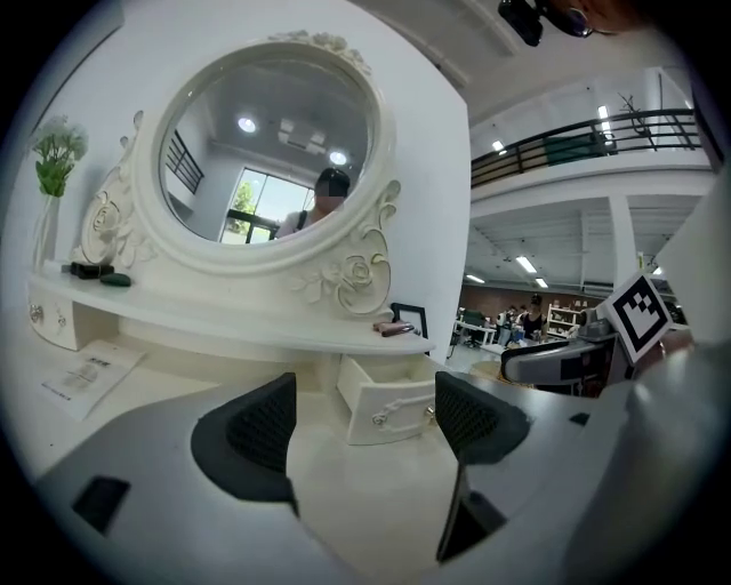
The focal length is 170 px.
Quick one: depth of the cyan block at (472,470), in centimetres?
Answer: I'd need a view that shows the cyan block, and this one doesn't.
